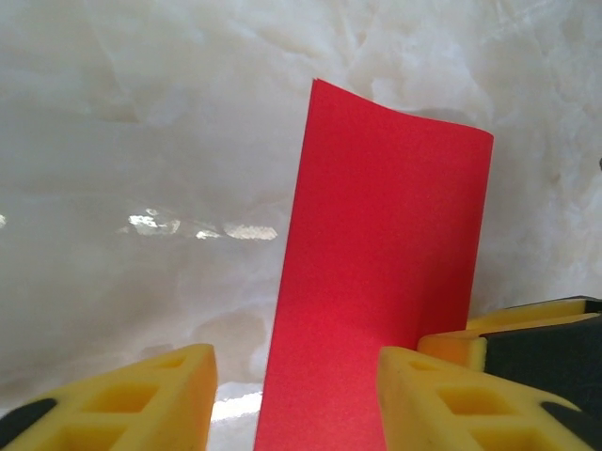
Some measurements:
- range to the surface at column 34, row 104: 3.5 inches
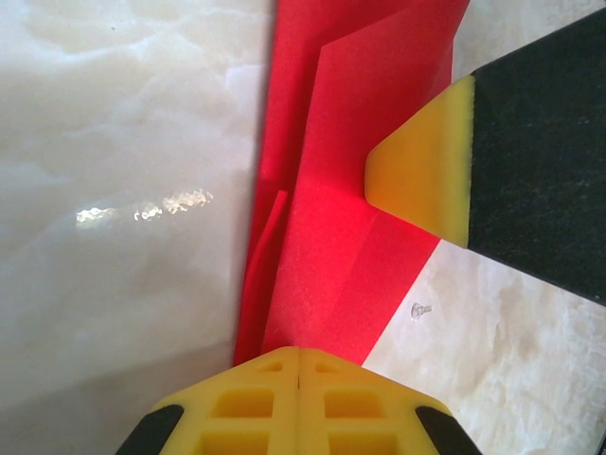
- range to the paper at column 342, row 191: 4.4 inches
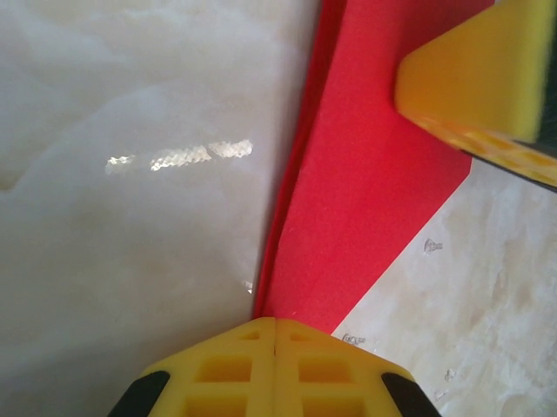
- range to the paper at column 365, row 174: 4.2 inches
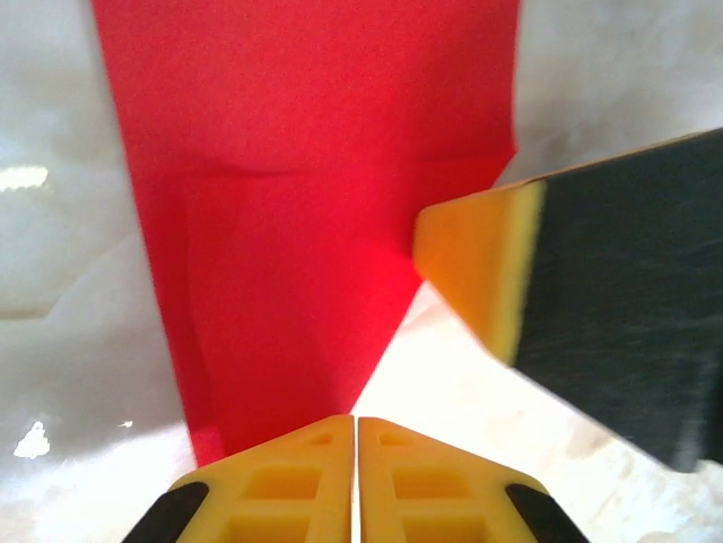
- range to the long red strip at column 294, row 204: 3.9 inches
